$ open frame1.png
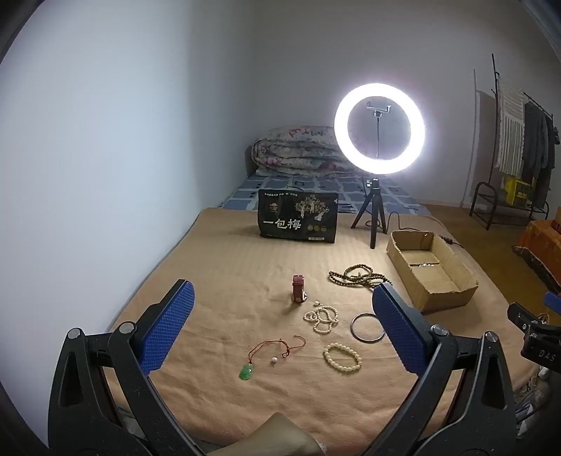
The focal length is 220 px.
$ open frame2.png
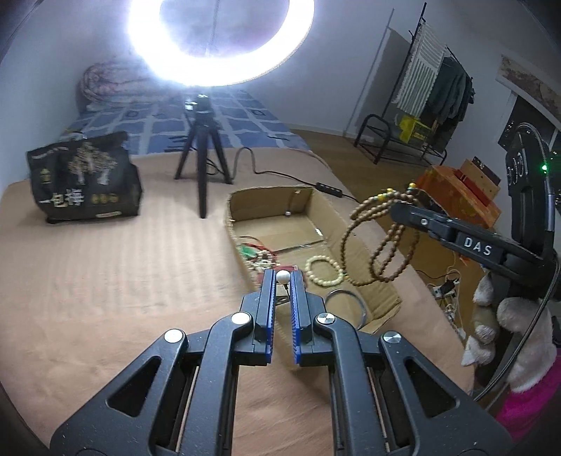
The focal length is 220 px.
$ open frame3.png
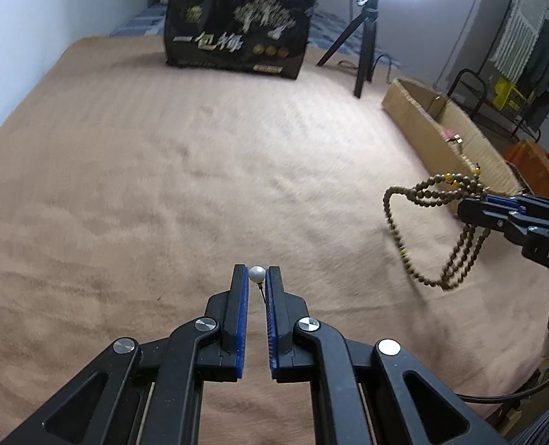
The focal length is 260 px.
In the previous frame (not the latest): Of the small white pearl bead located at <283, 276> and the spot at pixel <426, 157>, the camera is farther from the spot at pixel <426, 157>.
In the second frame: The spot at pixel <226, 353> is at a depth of 6 centimetres.
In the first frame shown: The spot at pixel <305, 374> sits 28 centimetres from the camera.
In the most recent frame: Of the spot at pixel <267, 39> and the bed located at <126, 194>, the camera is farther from the spot at pixel <267, 39>.
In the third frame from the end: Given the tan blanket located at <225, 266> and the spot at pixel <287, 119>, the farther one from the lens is the spot at pixel <287, 119>.
